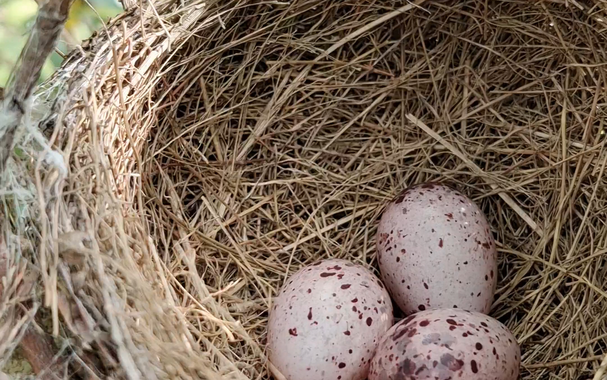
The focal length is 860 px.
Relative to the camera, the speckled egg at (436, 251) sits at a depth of 13.0 centimeters.
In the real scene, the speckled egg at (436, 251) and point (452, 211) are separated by 0.7 centimeters, point to point.
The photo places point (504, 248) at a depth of 14.0 centimeters.
